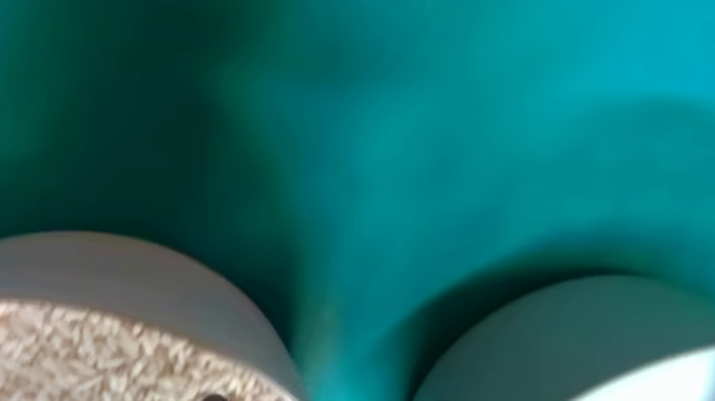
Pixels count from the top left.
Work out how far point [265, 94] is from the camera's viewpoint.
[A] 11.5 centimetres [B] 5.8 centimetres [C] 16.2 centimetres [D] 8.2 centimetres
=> A
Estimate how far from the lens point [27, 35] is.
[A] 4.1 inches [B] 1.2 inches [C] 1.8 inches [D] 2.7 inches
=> A
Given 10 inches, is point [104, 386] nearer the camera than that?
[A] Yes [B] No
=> A
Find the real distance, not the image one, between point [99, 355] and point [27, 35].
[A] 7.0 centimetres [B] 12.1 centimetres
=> A
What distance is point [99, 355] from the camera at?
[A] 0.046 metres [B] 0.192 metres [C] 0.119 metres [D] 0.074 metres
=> C
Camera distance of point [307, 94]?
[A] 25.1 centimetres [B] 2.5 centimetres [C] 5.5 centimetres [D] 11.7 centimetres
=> D
